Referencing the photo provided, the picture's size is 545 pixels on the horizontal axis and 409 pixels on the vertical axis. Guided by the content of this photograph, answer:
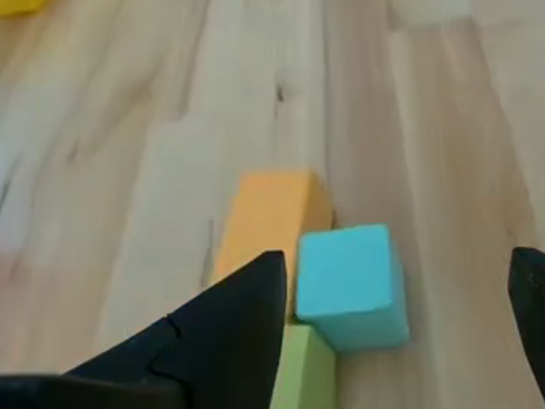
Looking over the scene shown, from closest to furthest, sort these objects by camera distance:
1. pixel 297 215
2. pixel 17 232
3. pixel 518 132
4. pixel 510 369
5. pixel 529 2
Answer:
pixel 510 369 < pixel 297 215 < pixel 518 132 < pixel 529 2 < pixel 17 232

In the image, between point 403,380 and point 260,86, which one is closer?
point 403,380

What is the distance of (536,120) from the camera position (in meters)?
0.202

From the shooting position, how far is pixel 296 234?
0.584 ft

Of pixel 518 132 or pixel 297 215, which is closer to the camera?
pixel 297 215

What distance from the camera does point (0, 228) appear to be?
0.930ft

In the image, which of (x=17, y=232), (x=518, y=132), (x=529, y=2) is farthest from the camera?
(x=17, y=232)

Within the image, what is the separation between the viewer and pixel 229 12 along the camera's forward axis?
13.03 inches

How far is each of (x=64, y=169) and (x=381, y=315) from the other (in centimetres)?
20.4

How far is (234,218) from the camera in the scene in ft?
0.628

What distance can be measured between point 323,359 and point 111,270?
115 mm

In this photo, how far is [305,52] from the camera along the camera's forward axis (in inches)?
11.04

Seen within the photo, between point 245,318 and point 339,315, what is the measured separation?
0.262 feet

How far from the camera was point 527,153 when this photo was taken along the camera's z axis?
195mm

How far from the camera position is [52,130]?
1.049 ft

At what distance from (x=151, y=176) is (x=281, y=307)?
179mm

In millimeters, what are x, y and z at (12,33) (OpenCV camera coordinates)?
(-191, -128, 415)

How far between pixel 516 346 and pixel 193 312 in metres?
0.121

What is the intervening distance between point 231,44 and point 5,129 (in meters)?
0.146

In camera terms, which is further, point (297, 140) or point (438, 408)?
point (297, 140)

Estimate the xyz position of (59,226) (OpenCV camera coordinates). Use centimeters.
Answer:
(-10.0, 1.0, 26.9)

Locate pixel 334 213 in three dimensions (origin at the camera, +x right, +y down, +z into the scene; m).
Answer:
(0.026, 0.004, 0.213)

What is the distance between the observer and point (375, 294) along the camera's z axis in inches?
6.02
